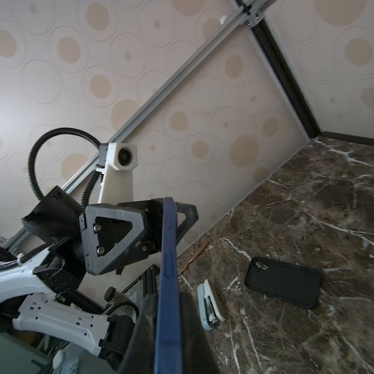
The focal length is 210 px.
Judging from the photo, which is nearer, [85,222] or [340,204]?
[85,222]

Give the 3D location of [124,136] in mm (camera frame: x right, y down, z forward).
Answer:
(-191, -141, 614)

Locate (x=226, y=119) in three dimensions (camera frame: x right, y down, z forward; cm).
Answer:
(12.5, -20.6, 69.3)

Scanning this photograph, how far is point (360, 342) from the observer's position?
0.33 meters

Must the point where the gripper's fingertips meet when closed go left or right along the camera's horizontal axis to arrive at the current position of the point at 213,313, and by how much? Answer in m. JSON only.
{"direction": "right", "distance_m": 0.067}

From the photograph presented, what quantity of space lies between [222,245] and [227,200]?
0.632 feet

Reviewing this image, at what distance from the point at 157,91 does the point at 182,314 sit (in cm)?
60.8

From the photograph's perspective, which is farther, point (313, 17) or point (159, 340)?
point (313, 17)

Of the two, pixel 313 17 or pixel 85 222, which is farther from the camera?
pixel 313 17

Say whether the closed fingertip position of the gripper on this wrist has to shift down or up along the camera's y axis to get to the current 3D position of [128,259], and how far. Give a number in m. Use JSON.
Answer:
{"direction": "down", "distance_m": 0.024}

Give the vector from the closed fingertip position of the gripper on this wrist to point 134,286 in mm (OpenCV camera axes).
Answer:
(-194, 308, 693)

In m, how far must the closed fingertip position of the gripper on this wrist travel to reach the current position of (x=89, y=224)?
0.15

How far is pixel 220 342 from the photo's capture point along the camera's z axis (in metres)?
0.46

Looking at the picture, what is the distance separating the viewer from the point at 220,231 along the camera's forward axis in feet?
2.27

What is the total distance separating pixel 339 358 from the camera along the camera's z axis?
0.33 meters

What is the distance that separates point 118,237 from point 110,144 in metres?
0.11

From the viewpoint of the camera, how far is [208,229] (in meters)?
0.81

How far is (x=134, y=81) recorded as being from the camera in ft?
1.95

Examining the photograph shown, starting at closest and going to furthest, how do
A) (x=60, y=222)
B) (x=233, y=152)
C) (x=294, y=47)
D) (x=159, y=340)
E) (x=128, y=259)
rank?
(x=159, y=340) → (x=128, y=259) → (x=60, y=222) → (x=294, y=47) → (x=233, y=152)

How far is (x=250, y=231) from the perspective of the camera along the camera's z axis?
61.1cm

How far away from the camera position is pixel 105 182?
25.3cm

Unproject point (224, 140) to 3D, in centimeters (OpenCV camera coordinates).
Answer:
(12.2, -14.7, 71.4)

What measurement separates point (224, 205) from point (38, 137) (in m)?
0.65

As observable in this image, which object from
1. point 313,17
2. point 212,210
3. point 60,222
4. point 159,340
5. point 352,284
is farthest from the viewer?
point 212,210

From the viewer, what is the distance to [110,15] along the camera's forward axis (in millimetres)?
533

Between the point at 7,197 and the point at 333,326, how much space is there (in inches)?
34.13

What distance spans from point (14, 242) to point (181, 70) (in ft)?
2.42
